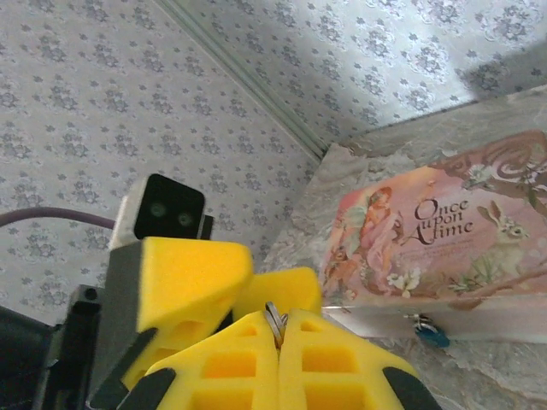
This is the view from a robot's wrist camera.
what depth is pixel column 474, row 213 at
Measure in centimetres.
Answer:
In this image, the depth of pixel column 474, row 213 is roughly 30.9 cm.
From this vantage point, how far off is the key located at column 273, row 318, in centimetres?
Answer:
The key located at column 273, row 318 is at a depth of 8.7 cm.
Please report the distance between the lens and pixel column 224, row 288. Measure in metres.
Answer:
Pixel column 224, row 288 appears at a camera distance of 0.107 m.
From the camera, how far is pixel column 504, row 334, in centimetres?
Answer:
In camera coordinates, pixel column 504, row 334 has a depth of 29.2 cm.
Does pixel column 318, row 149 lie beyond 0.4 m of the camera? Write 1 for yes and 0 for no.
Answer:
1
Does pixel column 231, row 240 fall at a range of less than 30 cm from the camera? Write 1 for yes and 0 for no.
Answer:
0
